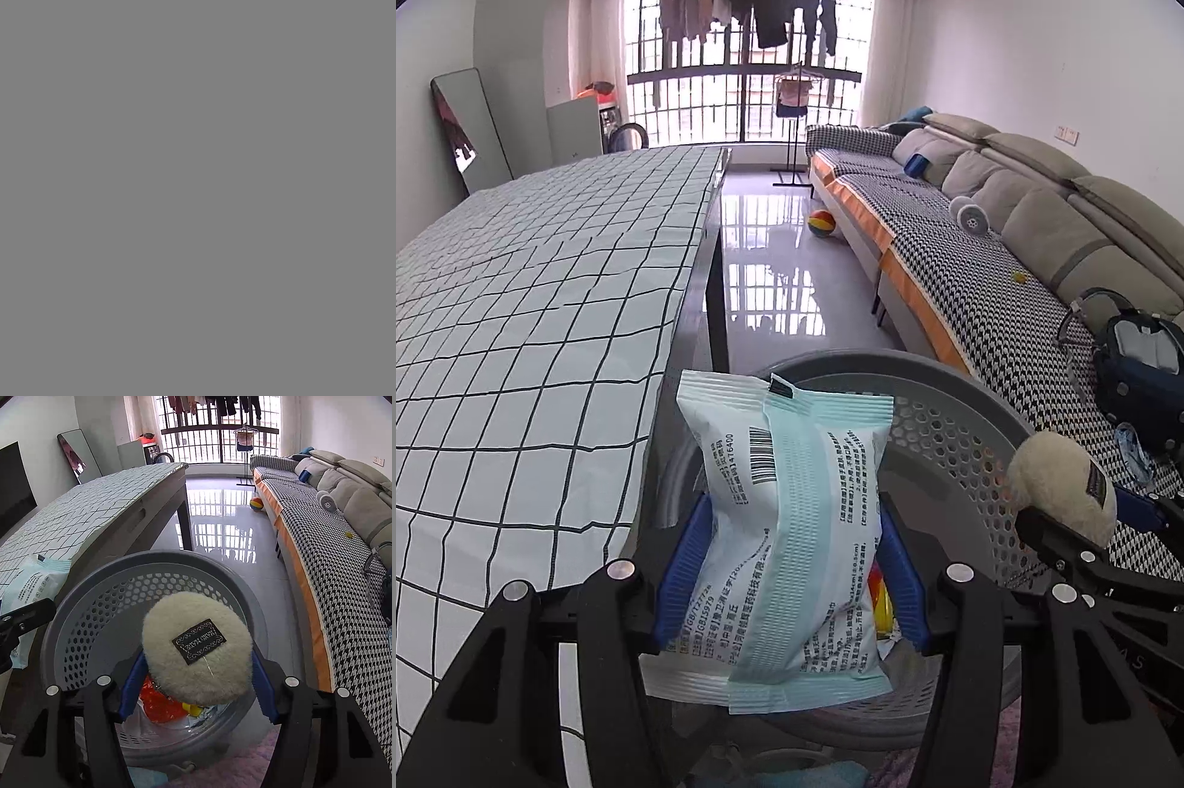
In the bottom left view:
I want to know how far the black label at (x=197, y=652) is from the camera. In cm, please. 8.8 centimetres.
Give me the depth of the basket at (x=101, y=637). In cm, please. 27.8 centimetres.
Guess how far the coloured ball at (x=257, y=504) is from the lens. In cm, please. 189.1 centimetres.
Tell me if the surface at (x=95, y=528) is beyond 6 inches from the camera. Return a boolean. True
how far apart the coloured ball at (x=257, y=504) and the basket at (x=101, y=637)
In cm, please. 213.4 centimetres.
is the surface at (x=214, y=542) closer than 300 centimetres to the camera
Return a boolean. True
